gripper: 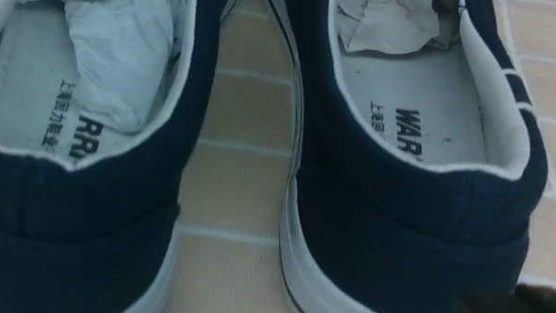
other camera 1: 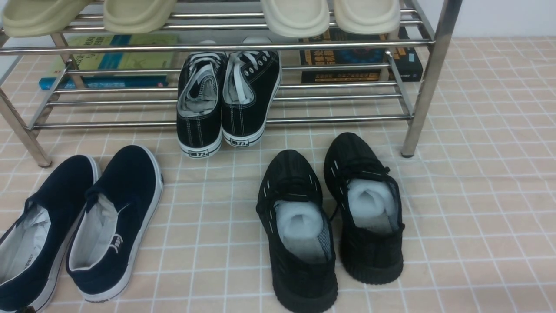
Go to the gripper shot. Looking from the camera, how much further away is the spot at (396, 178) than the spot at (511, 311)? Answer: 8.5 cm
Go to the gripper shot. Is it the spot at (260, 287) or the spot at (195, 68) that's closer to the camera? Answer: the spot at (195, 68)
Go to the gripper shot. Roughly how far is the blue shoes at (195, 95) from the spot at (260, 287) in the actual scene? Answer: 7.1 cm
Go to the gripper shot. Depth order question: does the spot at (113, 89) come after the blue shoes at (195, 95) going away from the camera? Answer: yes
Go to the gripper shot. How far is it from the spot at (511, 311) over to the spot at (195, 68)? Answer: 12.5 cm
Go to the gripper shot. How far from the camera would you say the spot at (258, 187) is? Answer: 27.9 cm
